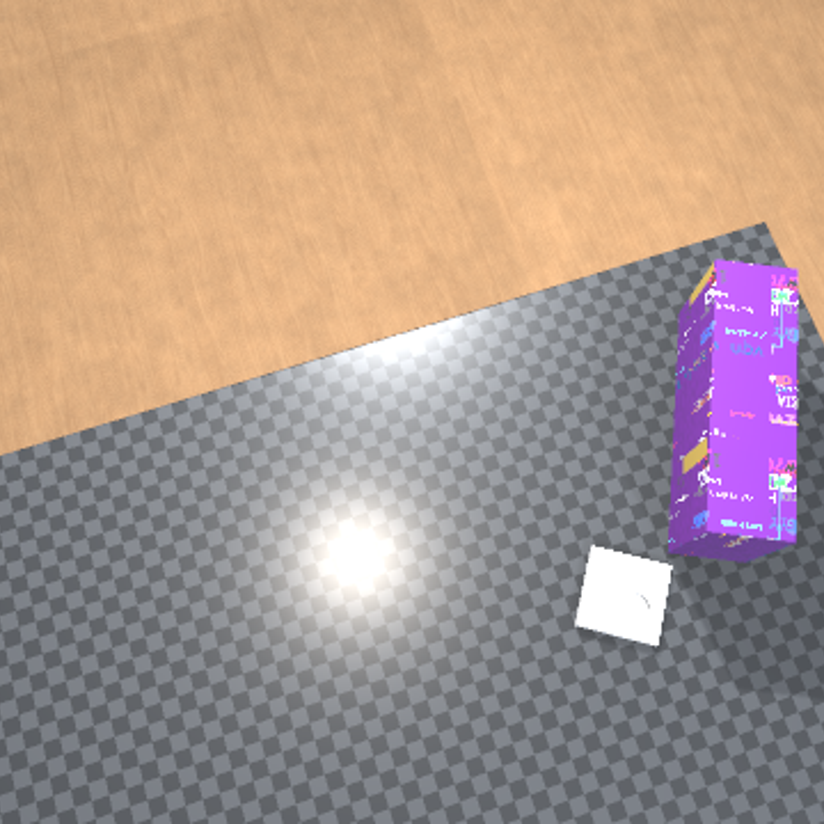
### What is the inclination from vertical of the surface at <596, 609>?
90°

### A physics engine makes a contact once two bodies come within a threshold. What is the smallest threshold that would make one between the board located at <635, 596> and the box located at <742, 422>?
12 millimeters

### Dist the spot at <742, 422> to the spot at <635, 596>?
180 millimeters

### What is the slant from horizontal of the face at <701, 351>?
89°

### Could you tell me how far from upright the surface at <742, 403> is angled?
90°

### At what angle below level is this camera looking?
73°

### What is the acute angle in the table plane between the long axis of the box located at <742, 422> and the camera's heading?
10°

